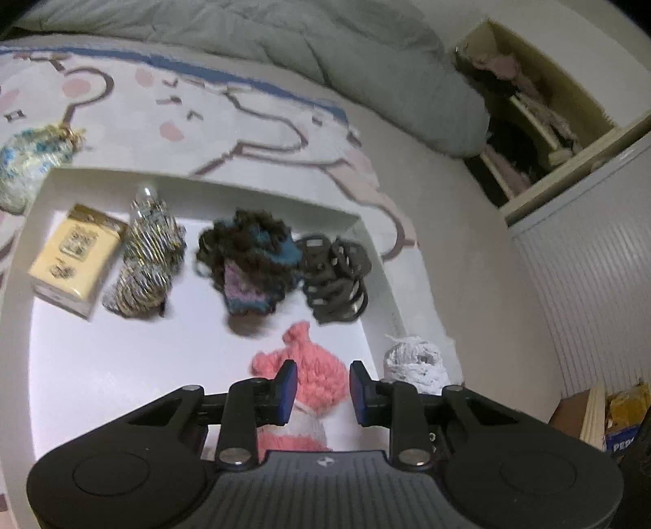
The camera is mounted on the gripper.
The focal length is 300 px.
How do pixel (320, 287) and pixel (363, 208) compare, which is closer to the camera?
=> Pixel (320, 287) is in front.
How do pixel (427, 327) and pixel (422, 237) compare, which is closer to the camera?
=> Pixel (427, 327) is in front.
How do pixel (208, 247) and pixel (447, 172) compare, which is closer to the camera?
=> Pixel (208, 247) is in front.
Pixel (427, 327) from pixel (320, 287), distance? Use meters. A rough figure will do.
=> Straight line: 0.17 m.
